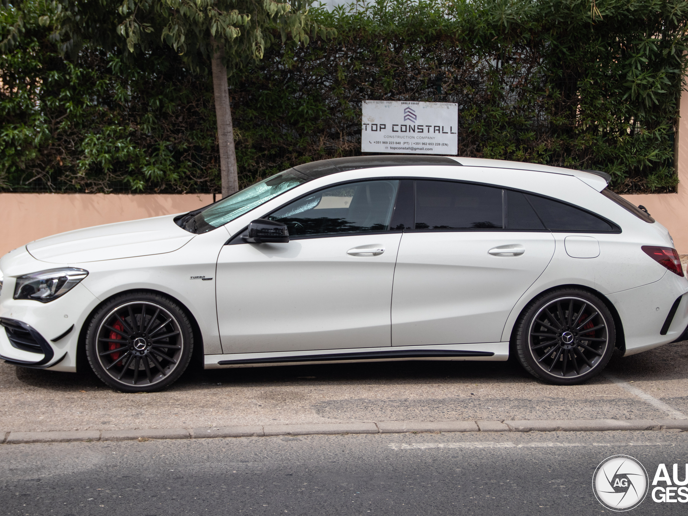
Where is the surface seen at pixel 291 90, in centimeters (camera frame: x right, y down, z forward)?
(-72, -230, 945)

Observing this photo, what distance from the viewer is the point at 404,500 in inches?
135

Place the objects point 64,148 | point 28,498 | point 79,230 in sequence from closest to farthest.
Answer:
1. point 28,498
2. point 79,230
3. point 64,148

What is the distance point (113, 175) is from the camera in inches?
368

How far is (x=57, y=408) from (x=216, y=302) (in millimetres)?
1250

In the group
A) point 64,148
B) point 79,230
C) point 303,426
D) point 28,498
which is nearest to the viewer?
point 28,498

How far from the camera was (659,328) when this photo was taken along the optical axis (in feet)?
16.9

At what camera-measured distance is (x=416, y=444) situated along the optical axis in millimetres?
4120

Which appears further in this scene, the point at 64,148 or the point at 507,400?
the point at 64,148

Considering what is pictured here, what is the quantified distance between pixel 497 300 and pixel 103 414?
2.79 meters

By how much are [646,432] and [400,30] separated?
666 cm

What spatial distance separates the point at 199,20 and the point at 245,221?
9.69 feet

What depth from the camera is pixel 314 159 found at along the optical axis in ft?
32.0

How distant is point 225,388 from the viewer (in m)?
5.03

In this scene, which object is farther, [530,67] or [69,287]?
[530,67]

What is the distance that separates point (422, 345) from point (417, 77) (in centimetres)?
566

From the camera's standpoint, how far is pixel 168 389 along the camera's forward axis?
4938 millimetres

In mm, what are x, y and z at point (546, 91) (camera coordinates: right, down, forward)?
(2880, -2371, 9802)

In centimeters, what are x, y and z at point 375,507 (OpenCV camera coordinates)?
(15, 122, 335)

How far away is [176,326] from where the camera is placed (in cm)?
471

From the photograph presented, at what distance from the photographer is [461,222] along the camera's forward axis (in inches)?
199

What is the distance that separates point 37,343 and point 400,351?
97.4 inches
